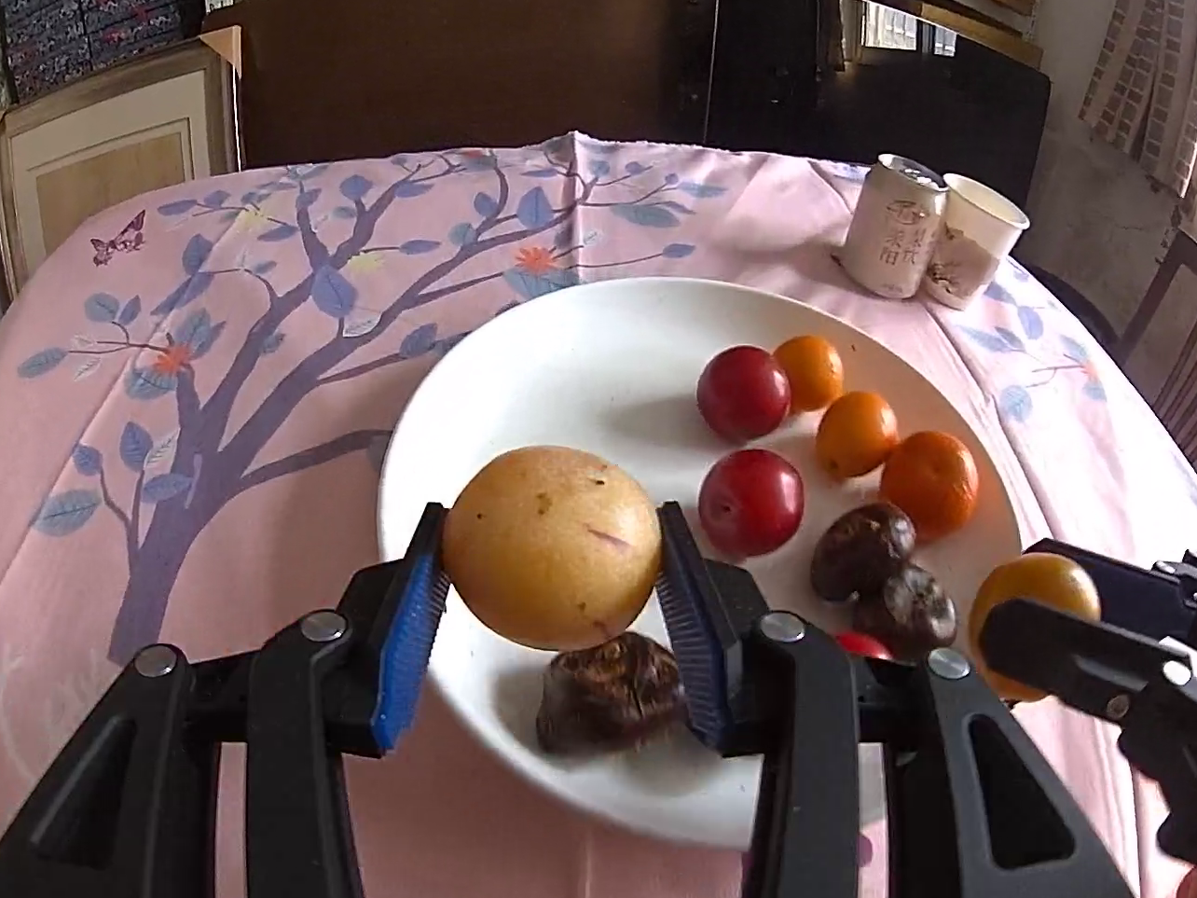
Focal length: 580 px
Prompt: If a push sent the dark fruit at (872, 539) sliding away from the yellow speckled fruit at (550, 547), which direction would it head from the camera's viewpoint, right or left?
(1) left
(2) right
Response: (2) right

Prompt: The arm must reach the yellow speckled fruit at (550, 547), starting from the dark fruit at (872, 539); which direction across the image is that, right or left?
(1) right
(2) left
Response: (2) left

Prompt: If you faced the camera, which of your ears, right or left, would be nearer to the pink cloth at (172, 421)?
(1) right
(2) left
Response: (1) right

